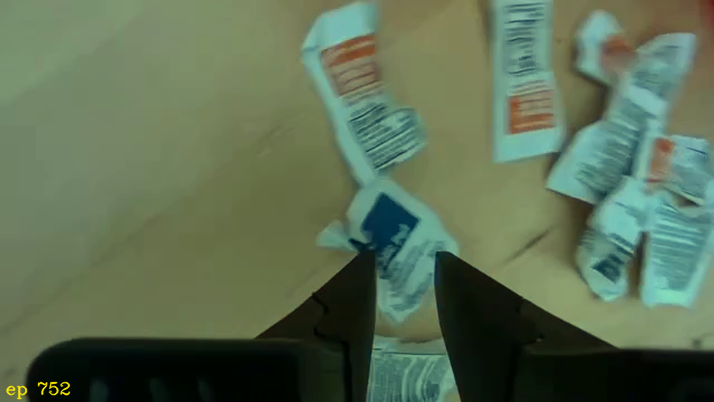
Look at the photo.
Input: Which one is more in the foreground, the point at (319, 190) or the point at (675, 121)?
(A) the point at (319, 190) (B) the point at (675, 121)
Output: (A)
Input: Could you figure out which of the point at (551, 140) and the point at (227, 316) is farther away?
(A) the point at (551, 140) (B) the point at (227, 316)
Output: (A)
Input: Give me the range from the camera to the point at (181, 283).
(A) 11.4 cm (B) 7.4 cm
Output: (A)
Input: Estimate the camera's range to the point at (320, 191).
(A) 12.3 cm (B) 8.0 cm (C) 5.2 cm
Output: (A)
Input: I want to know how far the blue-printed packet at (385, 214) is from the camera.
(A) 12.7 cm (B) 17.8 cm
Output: (A)
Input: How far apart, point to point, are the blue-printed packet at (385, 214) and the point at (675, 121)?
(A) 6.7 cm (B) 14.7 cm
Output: (B)
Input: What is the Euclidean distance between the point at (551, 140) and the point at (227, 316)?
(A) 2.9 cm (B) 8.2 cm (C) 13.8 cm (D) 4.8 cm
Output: (C)
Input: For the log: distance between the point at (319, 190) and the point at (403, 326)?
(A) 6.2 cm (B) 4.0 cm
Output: (A)
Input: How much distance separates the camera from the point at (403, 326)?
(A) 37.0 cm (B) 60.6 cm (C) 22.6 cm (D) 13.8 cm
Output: (D)
